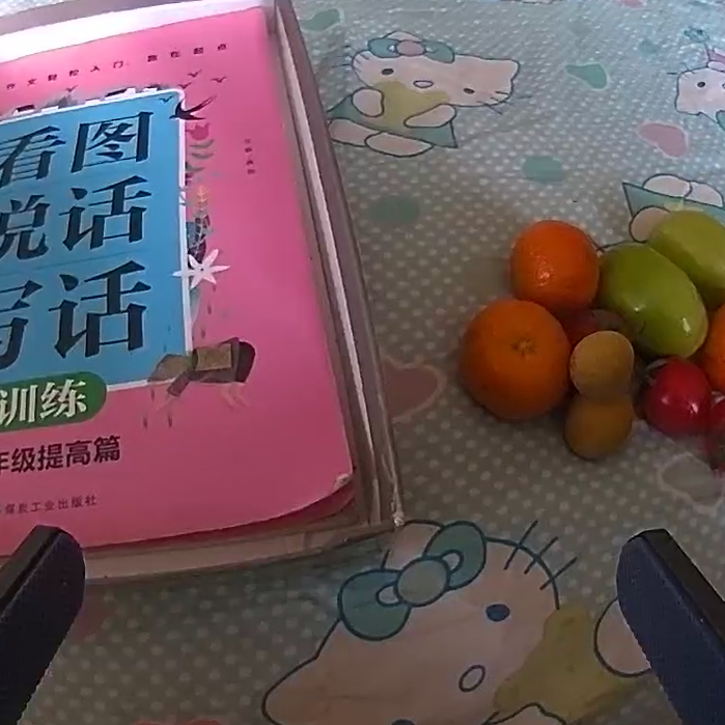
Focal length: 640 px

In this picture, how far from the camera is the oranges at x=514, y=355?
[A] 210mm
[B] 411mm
[A]
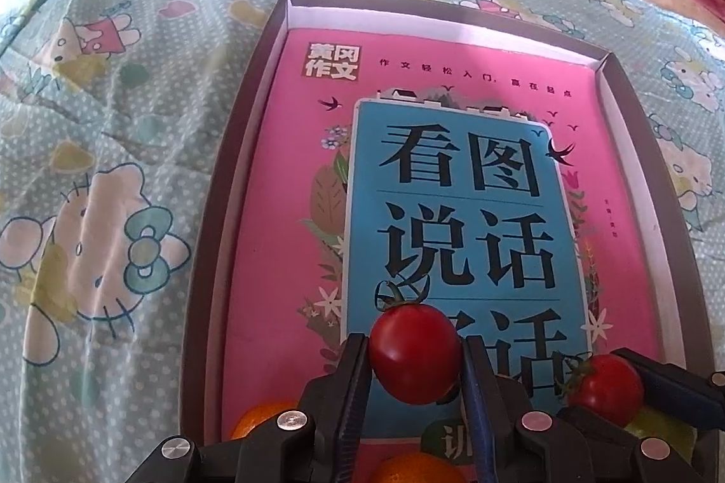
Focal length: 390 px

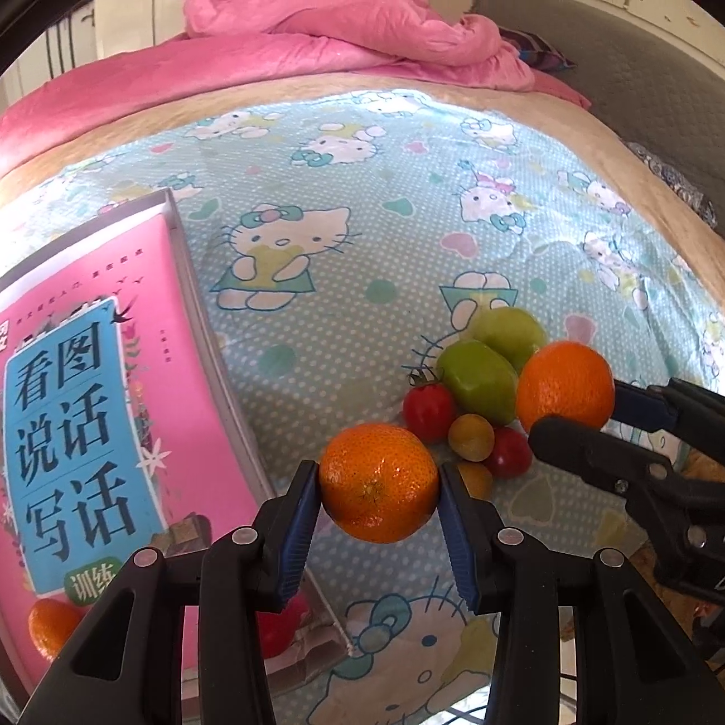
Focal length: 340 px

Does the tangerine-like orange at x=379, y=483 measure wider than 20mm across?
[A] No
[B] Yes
[B]
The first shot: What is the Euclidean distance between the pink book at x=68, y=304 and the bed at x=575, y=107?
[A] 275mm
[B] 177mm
[A]
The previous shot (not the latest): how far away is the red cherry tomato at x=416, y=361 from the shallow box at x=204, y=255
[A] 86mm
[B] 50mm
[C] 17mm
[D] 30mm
[A]
